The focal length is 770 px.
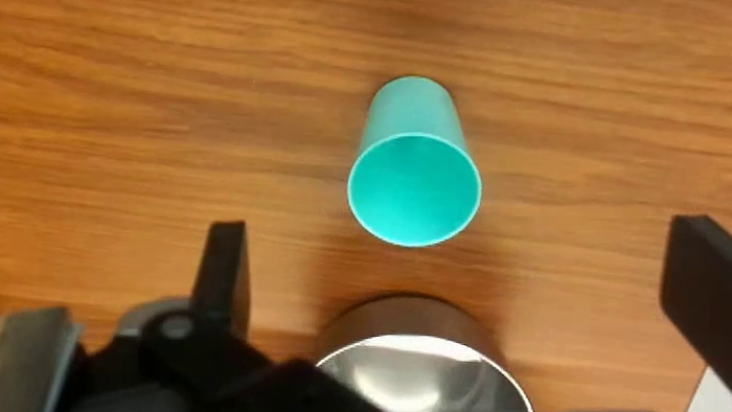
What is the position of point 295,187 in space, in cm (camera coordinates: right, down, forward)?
(-3.4, -0.9, 36.6)

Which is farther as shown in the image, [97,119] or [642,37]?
[97,119]

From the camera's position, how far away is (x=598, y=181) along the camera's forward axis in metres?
0.354

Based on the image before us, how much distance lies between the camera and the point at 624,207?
0.360 metres

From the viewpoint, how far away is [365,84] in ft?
1.108

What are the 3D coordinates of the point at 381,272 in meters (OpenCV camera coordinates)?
(0.007, 0.033, 0.388)

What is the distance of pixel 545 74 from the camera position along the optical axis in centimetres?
33.1

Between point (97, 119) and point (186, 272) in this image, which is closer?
point (97, 119)

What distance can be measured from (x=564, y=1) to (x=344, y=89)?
99 mm

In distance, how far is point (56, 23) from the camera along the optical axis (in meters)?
0.331

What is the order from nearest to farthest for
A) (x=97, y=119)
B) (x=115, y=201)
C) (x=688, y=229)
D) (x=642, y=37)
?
1. (x=688, y=229)
2. (x=642, y=37)
3. (x=97, y=119)
4. (x=115, y=201)

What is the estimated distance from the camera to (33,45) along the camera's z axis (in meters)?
0.338

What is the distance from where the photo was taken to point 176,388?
0.352 feet

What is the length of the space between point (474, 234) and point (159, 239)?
158 millimetres

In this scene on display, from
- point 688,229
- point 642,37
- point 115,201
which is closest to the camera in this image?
point 688,229

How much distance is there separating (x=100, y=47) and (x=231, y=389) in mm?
271

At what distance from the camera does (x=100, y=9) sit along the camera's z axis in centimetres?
32.7

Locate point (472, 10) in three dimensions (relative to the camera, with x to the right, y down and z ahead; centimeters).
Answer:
(4.4, -8.1, 31.8)

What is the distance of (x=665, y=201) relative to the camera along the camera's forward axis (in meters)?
0.358

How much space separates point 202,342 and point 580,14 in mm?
253

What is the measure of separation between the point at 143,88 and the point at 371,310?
0.499 ft

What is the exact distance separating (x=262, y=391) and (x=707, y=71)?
286 millimetres

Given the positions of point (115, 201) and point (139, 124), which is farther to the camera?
point (115, 201)
